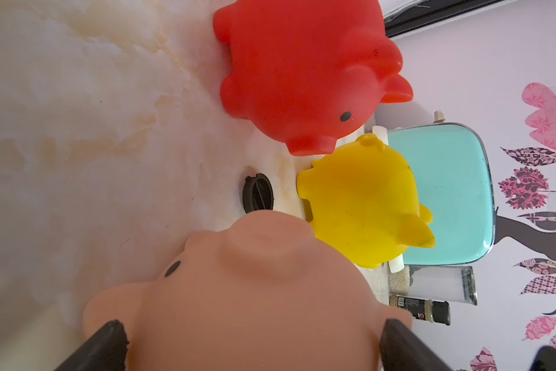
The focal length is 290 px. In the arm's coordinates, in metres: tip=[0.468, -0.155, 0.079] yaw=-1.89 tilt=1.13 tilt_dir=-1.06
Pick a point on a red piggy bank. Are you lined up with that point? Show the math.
Red piggy bank: at (316, 60)
Where the gripper would land if it went straight down: (249, 338)
Gap right in the picture ~ 0.050 m
Gap up in the picture ~ 0.122 m
Picture right, in the arm's axes = (cos(yaw), sin(yaw)) = (cos(-1.89), sin(-1.89)) = (-0.314, -0.949)
Picture up, in the arm's axes = (-sin(yaw), cos(yaw)) = (0.949, -0.314)
Move = gap right * picture right + gap up * picture up = 0.050 * (-0.314, -0.949) + 0.122 * (0.949, -0.314) = (0.100, -0.086) m
Goal = tip + move = (0.468, -0.155) + (0.100, -0.086) = (0.568, -0.241) m
Distance to move = sqrt(0.100**2 + (-0.086)**2) = 0.132 m
Lined up (within 0.02 m)? 0.132 >= 0.02, so no
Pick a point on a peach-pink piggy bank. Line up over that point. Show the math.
Peach-pink piggy bank: at (256, 326)
Where the gripper would land if it went straight down: (249, 338)
Gap right in the picture ~ -0.009 m (measured parallel to the ground, though from here the point appears right of the landing spot)
Gap up in the picture ~ 0.005 m
Picture right, in the arm's axes = (cos(yaw), sin(yaw)) = (cos(-1.89), sin(-1.89)) = (-0.314, -0.949)
Picture up, in the arm's axes = (-sin(yaw), cos(yaw)) = (0.949, -0.314)
Move = gap right * picture right + gap up * picture up = -0.009 * (-0.314, -0.949) + 0.005 * (0.949, -0.314) = (0.008, 0.007) m
Goal = tip + move = (0.468, -0.155) + (0.008, 0.007) = (0.476, -0.148) m
Distance to move = sqrt(0.008**2 + 0.007**2) = 0.011 m
Lined up before moving (within 0.02 m)? 0.011 < 0.02, so yes
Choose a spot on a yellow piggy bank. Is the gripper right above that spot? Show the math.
Yellow piggy bank: at (372, 219)
Where the gripper would land if it went straight down: (249, 338)
Gap right in the picture ~ 0.189 m
Gap up in the picture ~ 0.053 m
Picture right, in the arm's axes = (cos(yaw), sin(yaw)) = (cos(-1.89), sin(-1.89)) = (-0.314, -0.949)
Picture up, in the arm's axes = (-sin(yaw), cos(yaw)) = (0.949, -0.314)
Move = gap right * picture right + gap up * picture up = 0.189 * (-0.314, -0.949) + 0.053 * (0.949, -0.314) = (-0.009, -0.196) m
Goal = tip + move = (0.468, -0.155) + (-0.009, -0.196) = (0.459, -0.351) m
Distance to move = sqrt((-0.009)**2 + (-0.196)**2) = 0.196 m
Lined up (within 0.02 m)? 0.196 >= 0.02, so no
